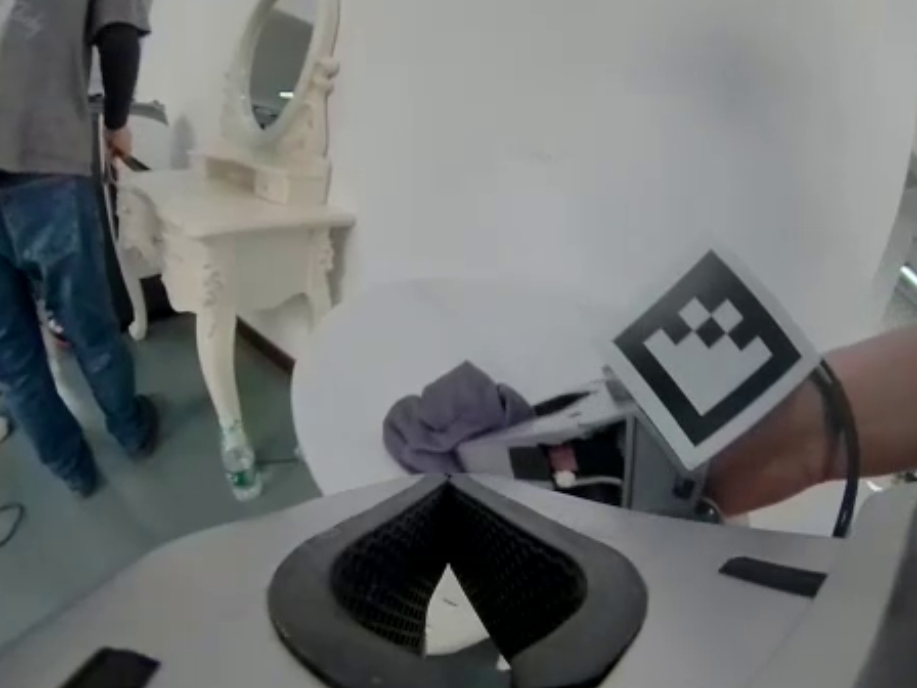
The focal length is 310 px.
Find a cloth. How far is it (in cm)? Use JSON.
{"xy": [461, 404], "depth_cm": 19.9}
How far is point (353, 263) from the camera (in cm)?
89.8
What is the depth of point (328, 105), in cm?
76.6
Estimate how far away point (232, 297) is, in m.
0.620
